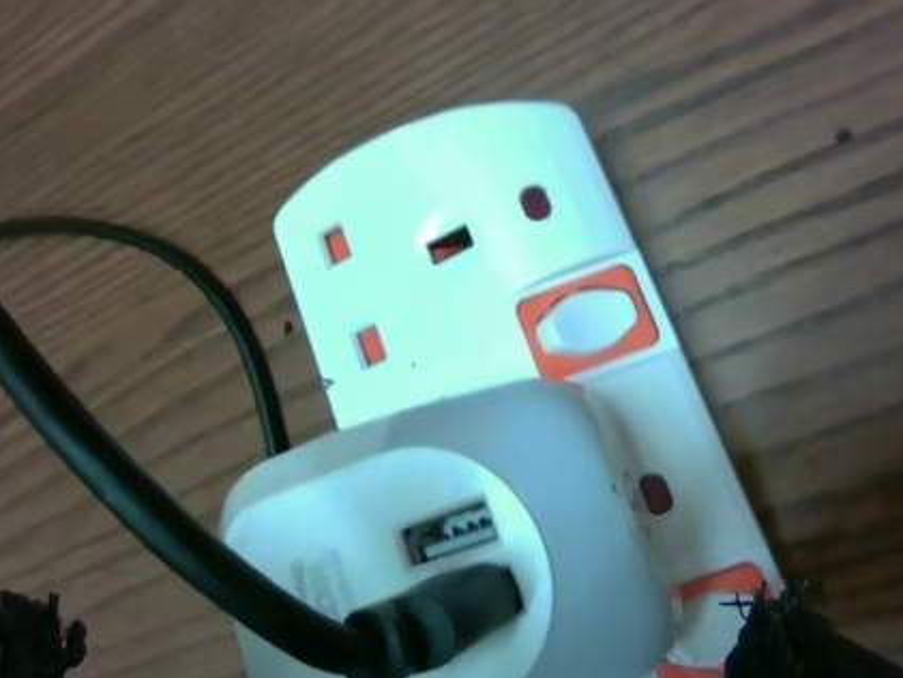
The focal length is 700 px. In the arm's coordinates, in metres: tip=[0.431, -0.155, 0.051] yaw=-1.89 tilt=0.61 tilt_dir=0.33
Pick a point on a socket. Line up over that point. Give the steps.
Socket: pixel (453, 232)
Spot straight below the gripper: (510, 553)
Error right in the image ≈ -0.004 m
Error up in the image ≈ 0.064 m
Image right, in the arm's axes = (cos(yaw), sin(yaw)) = (cos(-1.89), sin(-1.89)) = (-0.314, -0.949)
Image up, in the arm's axes = (-sin(yaw), cos(yaw)) = (0.949, -0.314)
Move = error right · image right + error up · image up = -0.004 · (-0.314, -0.949) + 0.064 · (0.949, -0.314) = (0.062, -0.016) m
Goal = tip + move = (0.431, -0.155) + (0.062, -0.016) = (0.493, -0.171) m
Distance to move = √(0.062² + (-0.016)²) = 0.064 m
Lined up to begin with (within 0.02 m)? 0.064 ≥ 0.02, so no
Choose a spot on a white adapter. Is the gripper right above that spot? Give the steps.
White adapter: pixel (558, 511)
Spot straight below the gripper: (510, 553)
Error right in the image ≈ 0.021 m
Error up in the image ≈ 0.019 m
Image right, in the arm's axes = (cos(yaw), sin(yaw)) = (cos(-1.89), sin(-1.89)) = (-0.314, -0.949)
Image up, in the arm's axes = (-sin(yaw), cos(yaw)) = (0.949, -0.314)
Move = error right · image right + error up · image up = 0.021 · (-0.314, -0.949) + 0.019 · (0.949, -0.314) = (0.011, -0.026) m
Goal = tip + move = (0.431, -0.155) + (0.011, -0.026) = (0.442, -0.181) m
Distance to move = √(0.011² + (-0.026)²) = 0.028 m
Lined up (within 0.02 m)? 0.028 ≥ 0.02, so no
